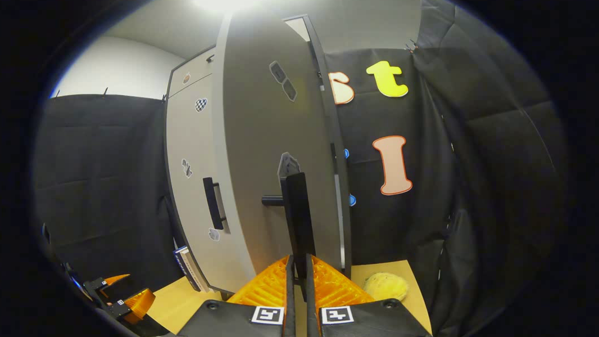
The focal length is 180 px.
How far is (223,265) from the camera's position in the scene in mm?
435

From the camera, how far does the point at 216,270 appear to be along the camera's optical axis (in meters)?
0.45

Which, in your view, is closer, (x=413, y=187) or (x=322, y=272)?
(x=322, y=272)

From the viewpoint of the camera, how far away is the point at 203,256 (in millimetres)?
459

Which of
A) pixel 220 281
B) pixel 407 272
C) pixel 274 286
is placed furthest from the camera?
pixel 407 272

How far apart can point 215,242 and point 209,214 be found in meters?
0.10

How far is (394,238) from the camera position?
0.80m

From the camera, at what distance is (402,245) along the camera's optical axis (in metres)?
0.79

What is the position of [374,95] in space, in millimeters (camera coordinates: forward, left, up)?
(795, -374, 421)

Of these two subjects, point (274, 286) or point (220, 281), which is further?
point (220, 281)

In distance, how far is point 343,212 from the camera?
0.33 m

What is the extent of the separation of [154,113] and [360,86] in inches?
60.83

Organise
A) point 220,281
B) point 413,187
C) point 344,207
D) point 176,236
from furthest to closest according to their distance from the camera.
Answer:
point 176,236
point 413,187
point 220,281
point 344,207

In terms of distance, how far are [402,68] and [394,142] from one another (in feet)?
1.62

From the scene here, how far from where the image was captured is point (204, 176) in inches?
16.39

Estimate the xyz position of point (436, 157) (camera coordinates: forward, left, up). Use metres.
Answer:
(0.695, -0.659, 0.076)

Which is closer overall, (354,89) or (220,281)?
(220,281)

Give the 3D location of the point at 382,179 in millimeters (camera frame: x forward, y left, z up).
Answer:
(811, -400, -53)

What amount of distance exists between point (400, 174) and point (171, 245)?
1.74 metres

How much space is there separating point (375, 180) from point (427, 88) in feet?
2.08

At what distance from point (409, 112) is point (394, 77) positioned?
0.765 ft

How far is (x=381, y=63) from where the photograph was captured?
762mm

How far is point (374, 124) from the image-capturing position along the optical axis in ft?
2.64
